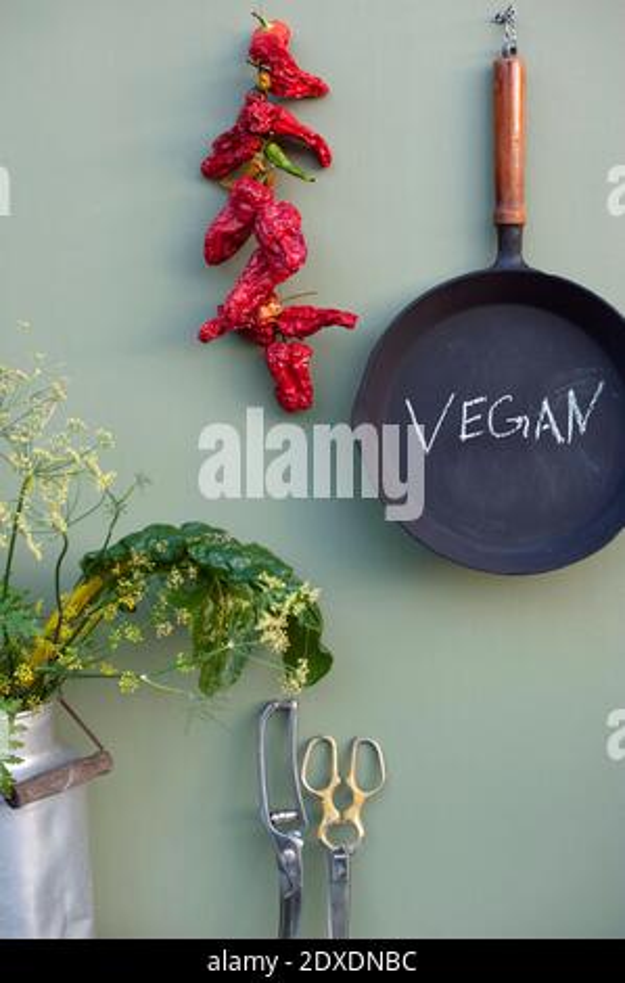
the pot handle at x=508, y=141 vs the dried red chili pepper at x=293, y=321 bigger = pot handle
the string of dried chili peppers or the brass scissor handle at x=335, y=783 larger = string of dried chili peppers
